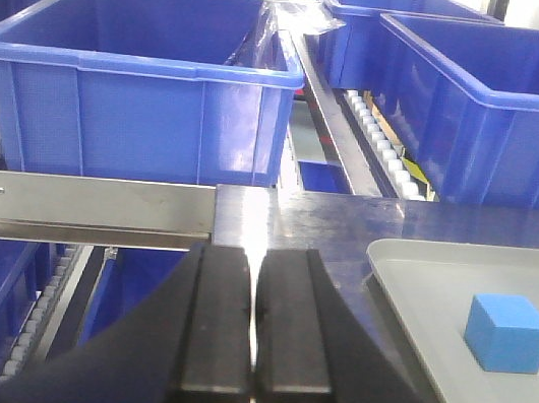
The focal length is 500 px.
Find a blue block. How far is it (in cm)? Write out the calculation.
Location: (506, 332)
Edge pixels: (504, 372), (511, 295)
Size in pixels = √((511 − 504)² + (372 − 295)²) = 77 px
Real size ≈ 4.8 cm
Distance from the camera = focal length × real size / size in pixels = 500 × 4.8 / 77 = 31.2 cm
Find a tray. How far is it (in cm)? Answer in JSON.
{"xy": [409, 277], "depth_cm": 41.6}
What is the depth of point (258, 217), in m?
0.51
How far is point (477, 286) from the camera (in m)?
0.41
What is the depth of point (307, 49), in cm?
119.3
